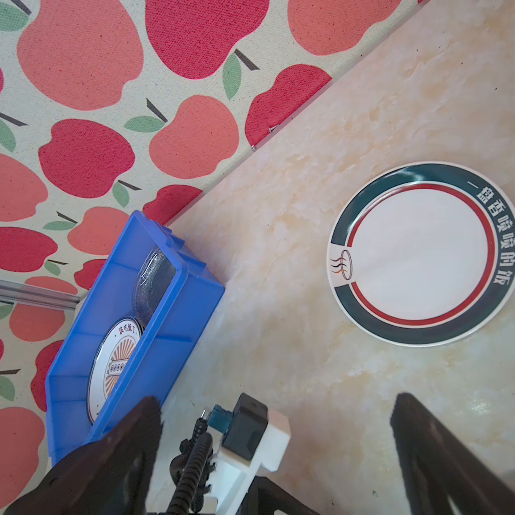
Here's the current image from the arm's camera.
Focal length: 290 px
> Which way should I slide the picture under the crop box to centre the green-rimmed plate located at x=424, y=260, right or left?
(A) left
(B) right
A
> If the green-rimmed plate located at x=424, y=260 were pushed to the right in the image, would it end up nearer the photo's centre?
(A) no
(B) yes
A
